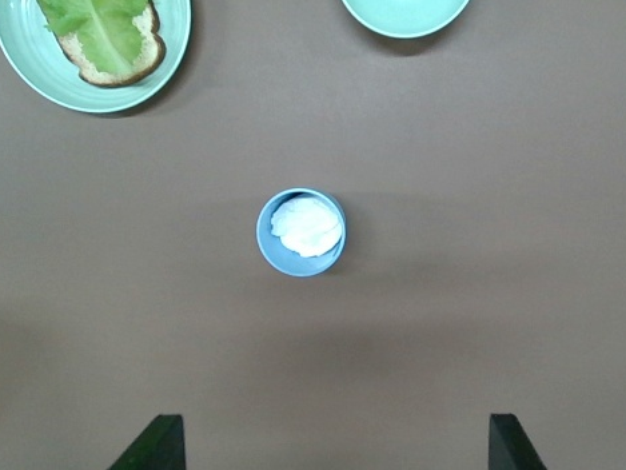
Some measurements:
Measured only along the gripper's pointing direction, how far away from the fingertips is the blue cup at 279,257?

36.8 cm

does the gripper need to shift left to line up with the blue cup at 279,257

yes

